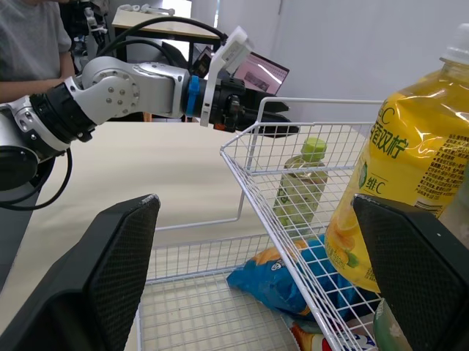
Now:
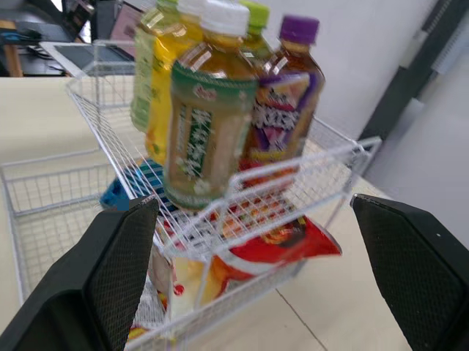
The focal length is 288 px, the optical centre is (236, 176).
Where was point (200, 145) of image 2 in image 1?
out of view
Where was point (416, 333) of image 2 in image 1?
on the gripper
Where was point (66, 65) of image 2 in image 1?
hidden
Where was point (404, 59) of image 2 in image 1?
out of view
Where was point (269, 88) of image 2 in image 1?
out of view
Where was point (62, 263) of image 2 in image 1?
on the gripper
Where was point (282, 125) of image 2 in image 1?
out of view
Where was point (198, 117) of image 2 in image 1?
out of view
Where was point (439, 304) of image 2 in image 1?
on the gripper
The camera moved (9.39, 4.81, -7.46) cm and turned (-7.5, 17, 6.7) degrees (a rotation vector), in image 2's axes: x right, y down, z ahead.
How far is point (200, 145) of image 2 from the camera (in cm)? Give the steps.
Same point in image 1: out of view, so can't triangulate
Depth: about 19.6 cm
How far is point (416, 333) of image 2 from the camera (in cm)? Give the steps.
Same point in image 1: it moves with the camera, so can't triangulate
Depth: about 7.0 cm
